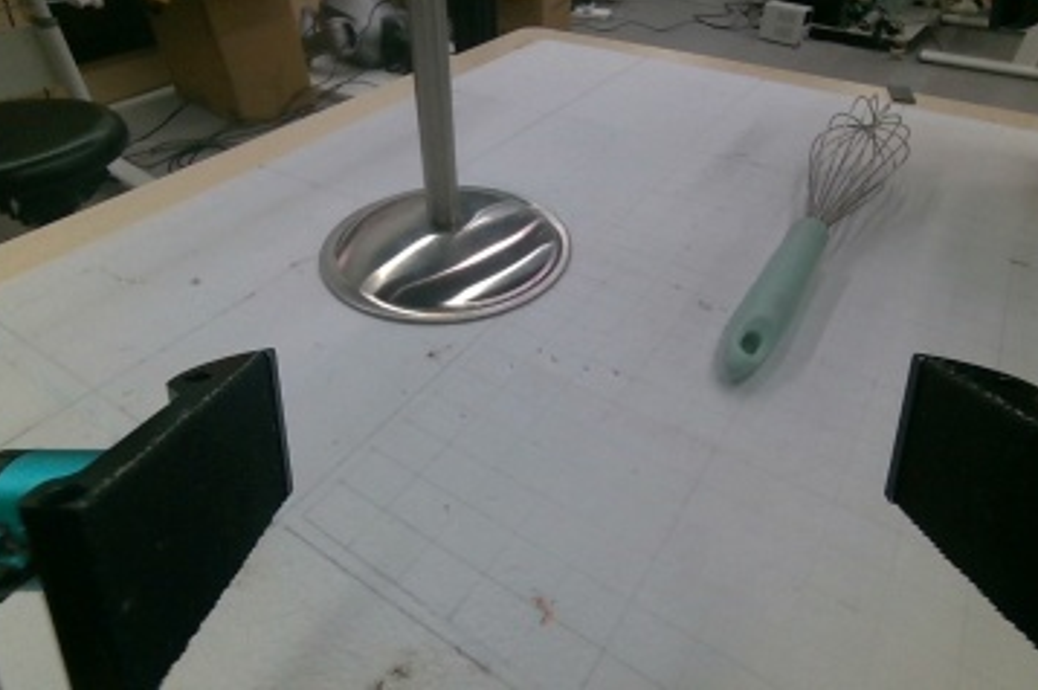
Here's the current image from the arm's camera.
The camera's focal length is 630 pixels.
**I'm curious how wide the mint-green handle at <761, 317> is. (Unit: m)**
0.024 m

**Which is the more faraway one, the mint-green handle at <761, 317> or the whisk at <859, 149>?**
the whisk

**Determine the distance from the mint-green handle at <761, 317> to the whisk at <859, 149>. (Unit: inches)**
11.2 in

